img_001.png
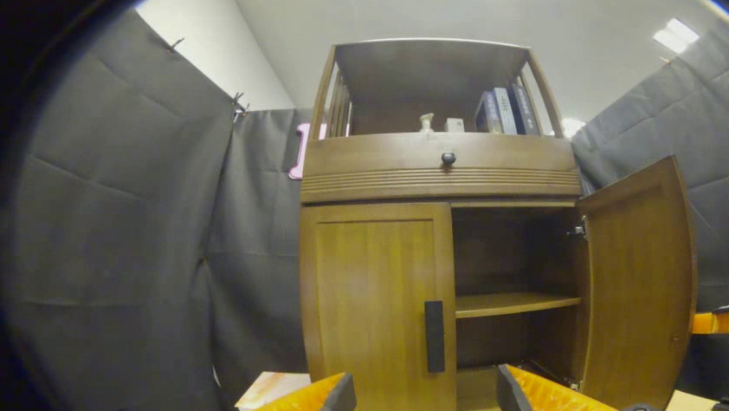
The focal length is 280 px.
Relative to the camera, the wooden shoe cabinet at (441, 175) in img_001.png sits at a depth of four hundred eighty-three millimetres.
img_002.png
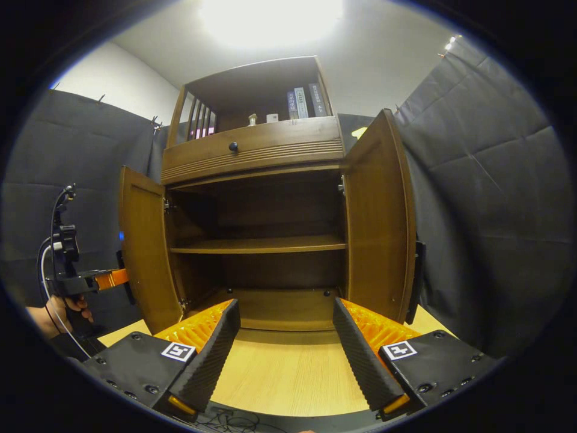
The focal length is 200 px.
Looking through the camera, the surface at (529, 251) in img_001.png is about six hundred seventy-three millimetres away.
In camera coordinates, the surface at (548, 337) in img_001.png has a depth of five hundred millimetres.
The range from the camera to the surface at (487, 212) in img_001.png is five hundred twenty millimetres.
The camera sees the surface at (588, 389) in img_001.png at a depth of two hundred eighty-two millimetres.
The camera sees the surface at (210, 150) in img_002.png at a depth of five hundred three millimetres.
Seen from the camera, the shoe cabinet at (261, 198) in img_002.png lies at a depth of eight hundred forty-seven millimetres.
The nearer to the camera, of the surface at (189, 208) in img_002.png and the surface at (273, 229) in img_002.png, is the surface at (189, 208) in img_002.png.
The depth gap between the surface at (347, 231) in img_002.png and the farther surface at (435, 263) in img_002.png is three hundred thirty-nine millimetres.
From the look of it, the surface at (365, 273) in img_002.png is three hundred thirty-two millimetres from the camera.
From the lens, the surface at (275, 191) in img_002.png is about eight hundred thirty-seven millimetres away.
